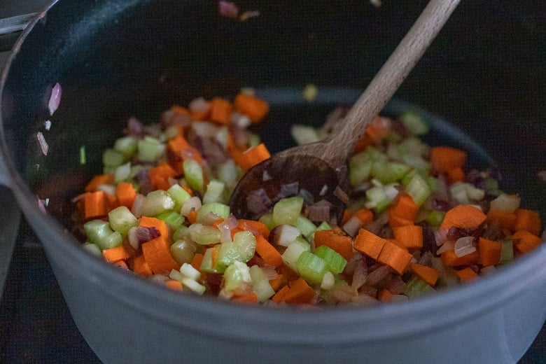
[request] need distance the diced carrot at <463, 218> to the diced celery at <102, 234>
(in inches) Say it as you would aloud.
[reply] Six inches
[request] Estimate the distance between the camera and the diced celery at <102, 234>. (in inches) Say it as you would aloud.
[reply] Fourteen inches
[request] Would a 0.8 inches slot accommodate the diced celery at <102, 234> widthwise? Return a boolean.
[reply] True
